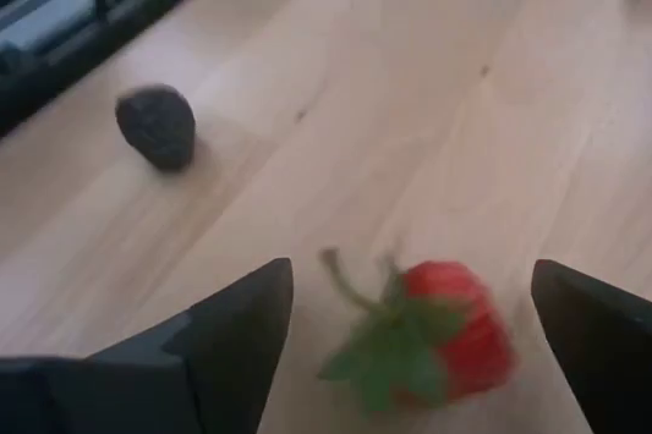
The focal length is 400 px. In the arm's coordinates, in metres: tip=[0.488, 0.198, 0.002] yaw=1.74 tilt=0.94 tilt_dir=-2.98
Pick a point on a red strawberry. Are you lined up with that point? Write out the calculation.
Red strawberry: at (449, 329)
Going straight down, the gripper lands at: (407, 285)
Gap right in the image ≈ 0.007 m
Gap up in the image ≈ -0.016 m
Image right, in the arm's axes = (cos(yaw), sin(yaw)) = (cos(1.74), sin(1.74)) = (-0.168, 0.986)
Image up, in the arm's axes = (-sin(yaw), cos(yaw)) = (-0.986, -0.168)
Move = gap right × image right + gap up × image up = 0.007 × (-0.168, 0.986) + (-0.016) × (-0.986, -0.168) = (0.015, 0.010) m
Goal = tip + move = (0.488, 0.198) + (0.015, 0.010) = (0.503, 0.208) m
Distance to move = √(0.015² + 0.010²) = 0.018 m
Lined up (within 0.02 m)? 0.018 < 0.02, so yes
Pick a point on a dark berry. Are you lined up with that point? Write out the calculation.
Dark berry: at (158, 122)
Going straight down, the gripper lands at: (407, 285)
Gap right in the image ≈ -0.077 m
Gap up in the image ≈ 0.049 m
Image right, in the arm's axes = (cos(yaw), sin(yaw)) = (cos(1.74), sin(1.74)) = (-0.168, 0.986)
Image up, in the arm's axes = (-sin(yaw), cos(yaw)) = (-0.986, -0.168)
Move = gap right × image right + gap up × image up = -0.077 × (-0.168, 0.986) + 0.049 × (-0.986, -0.168) = (-0.035, -0.084) m
Goal = tip + move = (0.488, 0.198) + (-0.035, -0.084) = (0.453, 0.114) m
Distance to move = √((-0.035)² + (-0.084)²) = 0.091 m
Lined up (within 0.02 m)? 0.091 ≥ 0.02, so no
